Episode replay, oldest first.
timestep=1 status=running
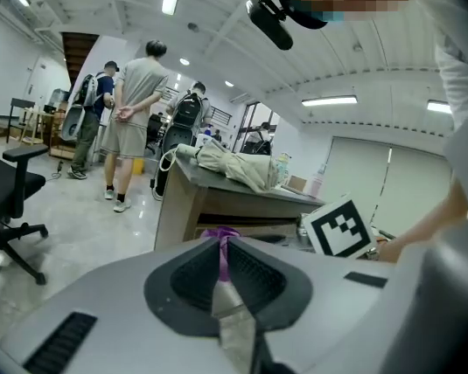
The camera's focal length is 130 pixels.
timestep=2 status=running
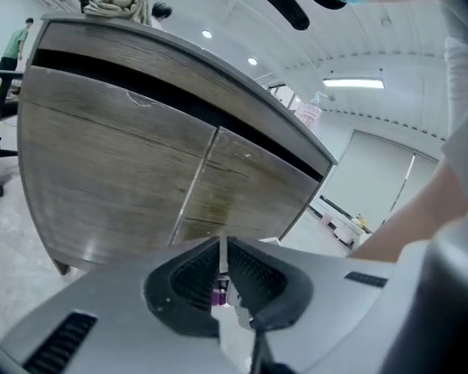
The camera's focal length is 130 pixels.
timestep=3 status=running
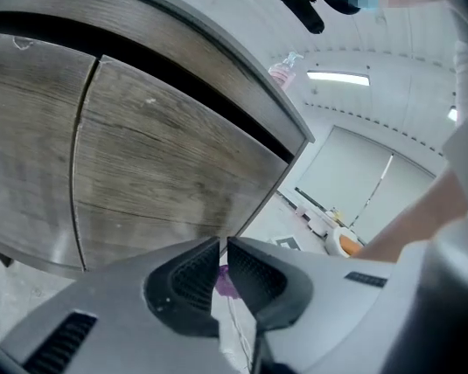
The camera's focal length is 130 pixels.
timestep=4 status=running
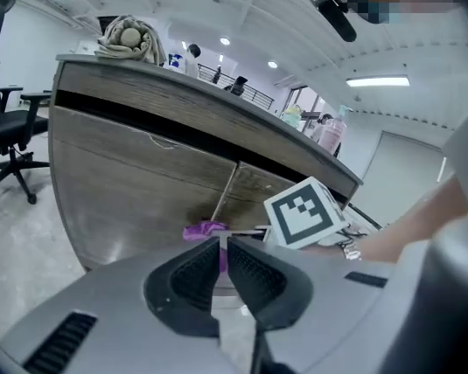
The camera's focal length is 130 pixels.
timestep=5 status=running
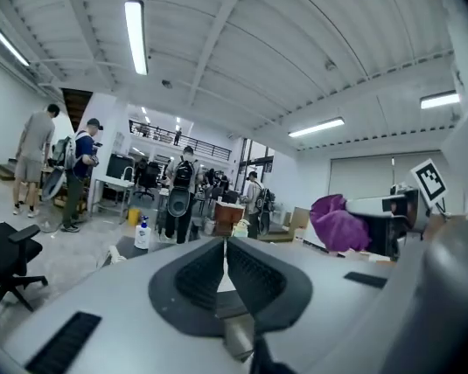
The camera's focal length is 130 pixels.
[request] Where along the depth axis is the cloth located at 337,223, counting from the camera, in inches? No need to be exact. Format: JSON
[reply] {"value_in": 7}
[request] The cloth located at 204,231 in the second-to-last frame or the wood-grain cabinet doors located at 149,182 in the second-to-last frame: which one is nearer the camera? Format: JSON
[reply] {"value": "wood-grain cabinet doors"}
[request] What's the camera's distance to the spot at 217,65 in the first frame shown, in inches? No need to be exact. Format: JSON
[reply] {"value_in": 85}
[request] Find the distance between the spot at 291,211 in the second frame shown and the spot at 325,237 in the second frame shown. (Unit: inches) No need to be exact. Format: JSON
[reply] {"value_in": 106}
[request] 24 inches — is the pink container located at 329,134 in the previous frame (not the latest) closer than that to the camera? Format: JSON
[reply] {"value": true}
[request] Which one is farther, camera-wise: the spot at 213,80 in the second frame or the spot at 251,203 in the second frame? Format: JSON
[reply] {"value": "spot at 251,203 in the second frame"}
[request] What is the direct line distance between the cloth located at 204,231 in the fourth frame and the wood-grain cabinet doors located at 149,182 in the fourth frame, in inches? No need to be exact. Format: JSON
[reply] {"value_in": 5}
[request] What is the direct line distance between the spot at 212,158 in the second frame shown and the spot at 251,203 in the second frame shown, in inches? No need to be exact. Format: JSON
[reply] {"value_in": 6}
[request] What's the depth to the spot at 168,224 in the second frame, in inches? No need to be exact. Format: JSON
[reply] {"value_in": 10}
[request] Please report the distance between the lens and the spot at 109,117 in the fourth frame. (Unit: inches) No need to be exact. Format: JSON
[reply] {"value_in": 5}
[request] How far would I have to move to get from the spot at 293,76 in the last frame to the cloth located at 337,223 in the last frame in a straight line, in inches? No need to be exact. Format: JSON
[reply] {"value_in": 86}
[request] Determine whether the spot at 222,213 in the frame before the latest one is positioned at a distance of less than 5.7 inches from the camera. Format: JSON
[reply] {"value": false}
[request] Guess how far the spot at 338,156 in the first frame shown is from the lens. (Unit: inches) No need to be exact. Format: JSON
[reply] {"value_in": 132}
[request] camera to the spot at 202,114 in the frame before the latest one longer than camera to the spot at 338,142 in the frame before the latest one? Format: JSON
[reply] {"value": false}
